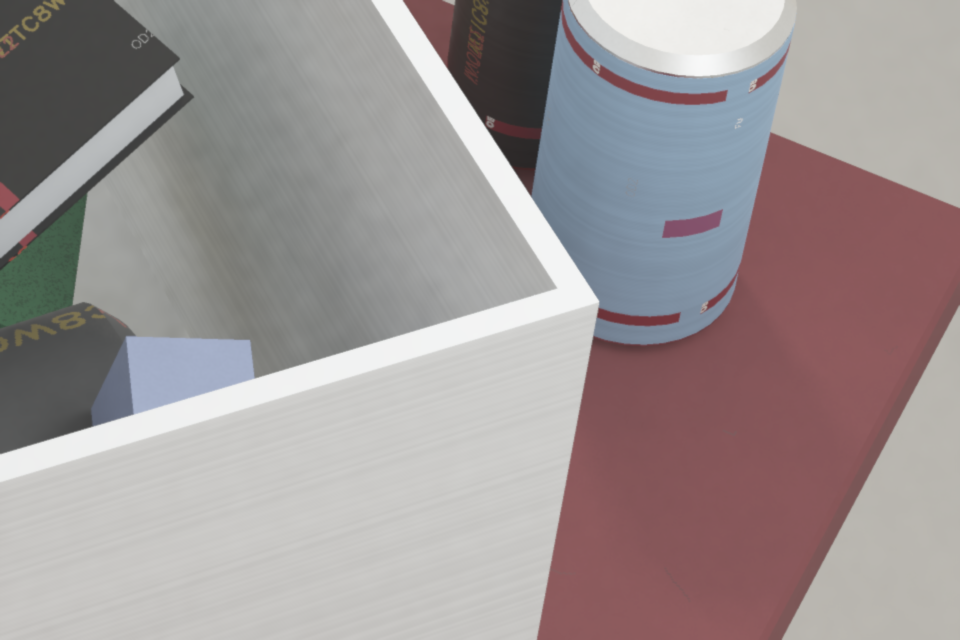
Point (655, 279) or point (461, 636), farther from camera? Answer in a sentence.
Point (655, 279) sits farther back.
Need depth of the can at (659, 153) from the camera. Answer in a sentence.
That's 994 millimetres.
Need the farther of point (603, 316) and point (294, 542) from the camera. Answer in a sentence.
That would be point (603, 316).
In this image, which is closer: point (417, 547) or point (914, 235)? Answer in a sentence.
It looks like point (417, 547) is nearer.
Camera distance of point (542, 203)? Answer in a sentence.
The camera is 1041 millimetres from point (542, 203).
